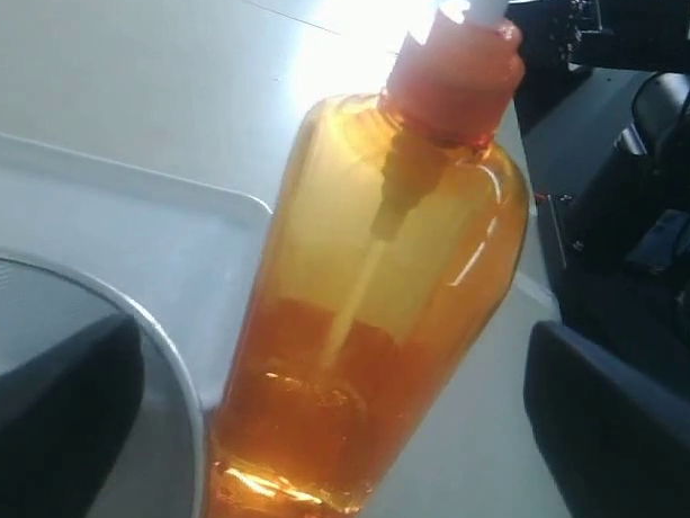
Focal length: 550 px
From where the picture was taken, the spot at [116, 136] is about 44.2 cm away.
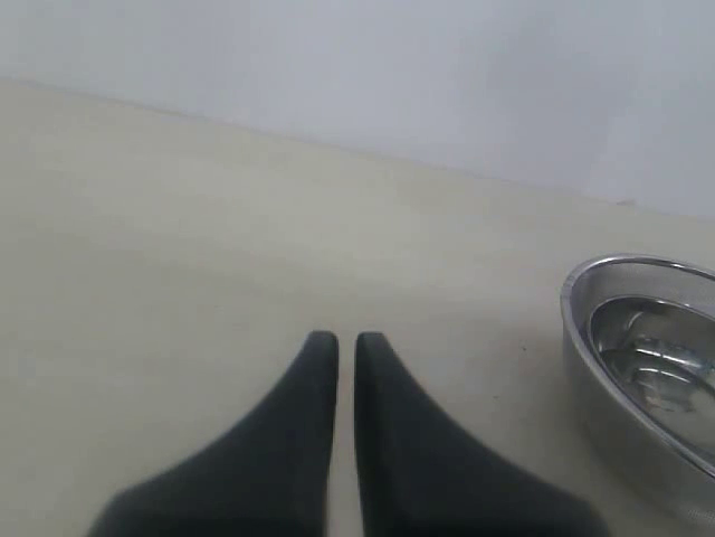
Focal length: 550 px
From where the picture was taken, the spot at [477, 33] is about 60.9 cm away.
